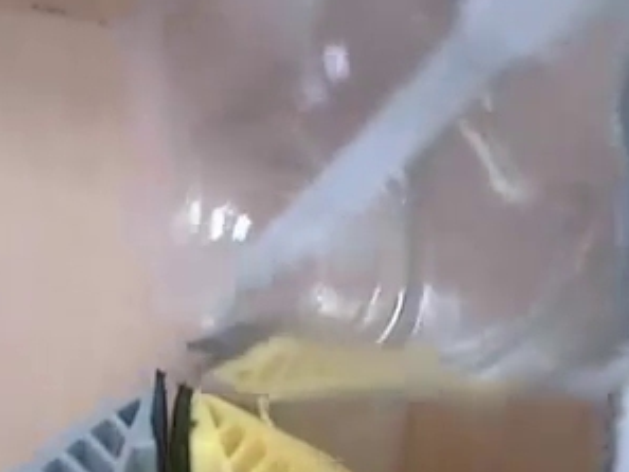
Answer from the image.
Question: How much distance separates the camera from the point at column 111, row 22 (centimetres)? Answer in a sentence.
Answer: The point at column 111, row 22 sits 17.2 centimetres from the camera.

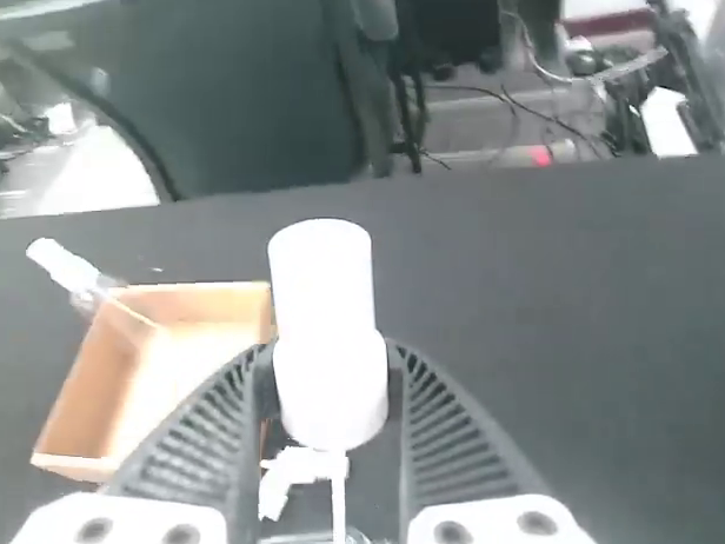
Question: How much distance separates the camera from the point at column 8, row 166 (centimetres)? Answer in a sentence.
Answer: The point at column 8, row 166 sits 214.1 centimetres from the camera.

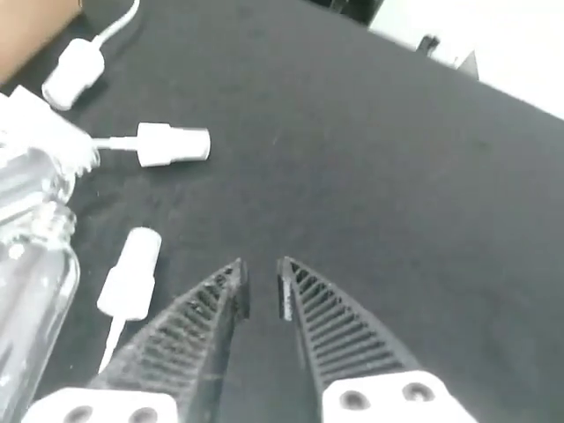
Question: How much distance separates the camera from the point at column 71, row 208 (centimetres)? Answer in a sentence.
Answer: The point at column 71, row 208 sits 21.7 centimetres from the camera.

